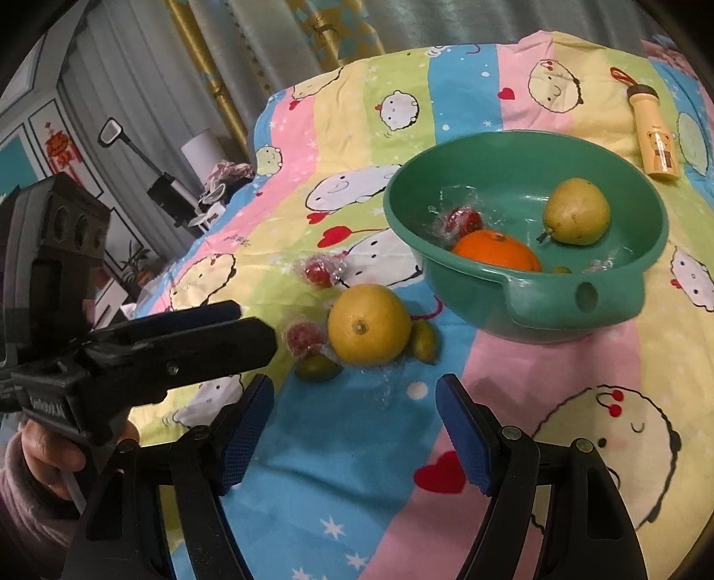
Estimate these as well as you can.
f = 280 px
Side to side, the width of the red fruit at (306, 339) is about 2.9 centimetres.
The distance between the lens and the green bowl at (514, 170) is 21.3 centimetres.
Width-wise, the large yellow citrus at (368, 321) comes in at 5.0 centimetres.
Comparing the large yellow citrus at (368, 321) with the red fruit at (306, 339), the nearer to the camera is the large yellow citrus.
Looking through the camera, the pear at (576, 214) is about 15.1 centimetres away.
